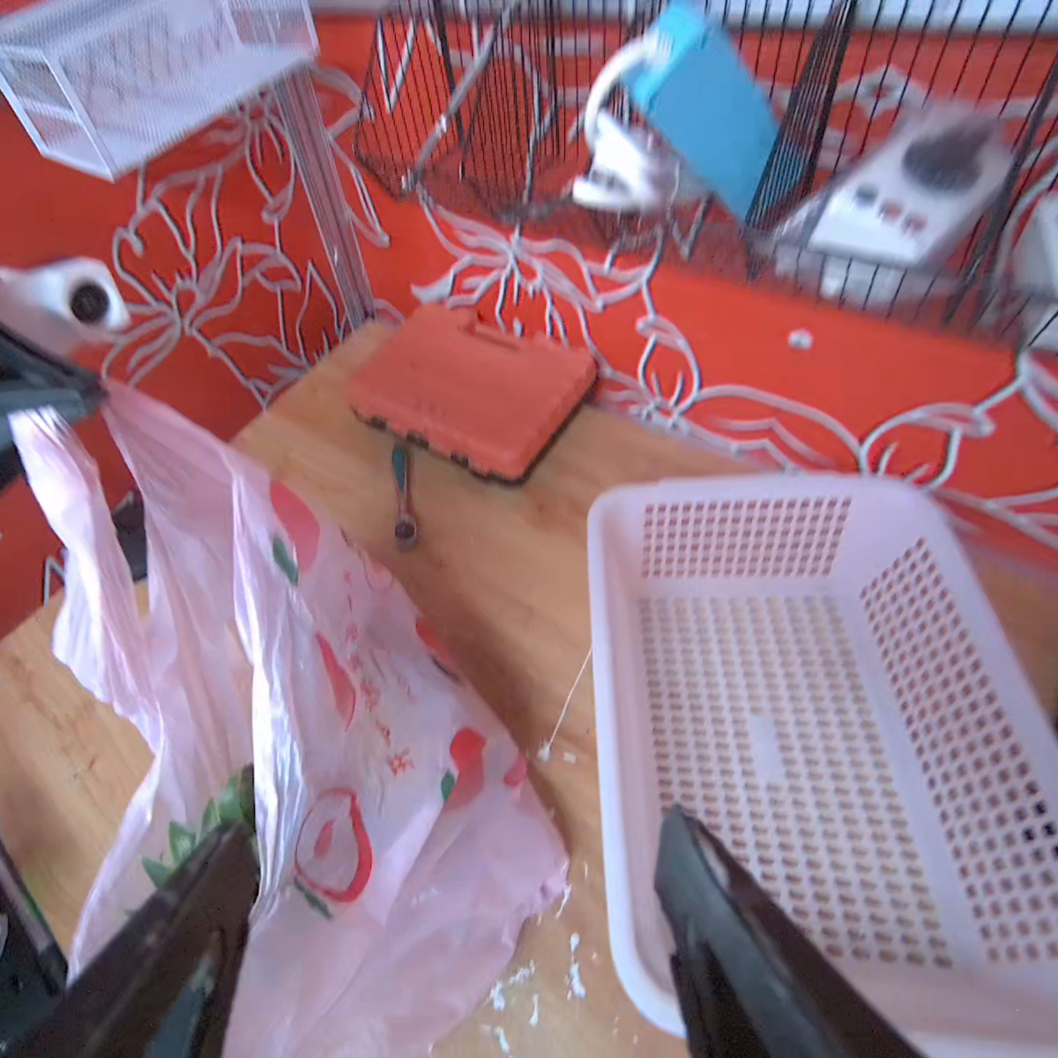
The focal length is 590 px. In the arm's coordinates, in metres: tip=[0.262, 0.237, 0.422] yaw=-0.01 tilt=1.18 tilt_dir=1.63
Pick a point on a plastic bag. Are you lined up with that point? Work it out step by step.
Plastic bag: at (415, 809)
Spot straight below the gripper: (557, 1016)
Gap right in the picture ~ -0.059 m
Gap up in the picture ~ 0.069 m
Picture right, in the arm's axes = (cos(yaw), sin(yaw)) = (cos(-0.01), sin(-0.01)) = (1.000, -0.010)
Picture up, in the arm's axes = (-sin(yaw), cos(yaw)) = (0.010, 1.000)
Move = gap right * picture right + gap up * picture up = -0.059 * (1.000, -0.010) + 0.069 * (0.010, 1.000) = (-0.058, 0.070) m
New position = tip + move = (0.262, 0.237) + (-0.058, 0.070) = (0.204, 0.307) m
Length of the move = sqrt((-0.058)**2 + 0.070**2) = 0.091 m
Lined up (within 0.02 m)? 0.091 >= 0.02, so no
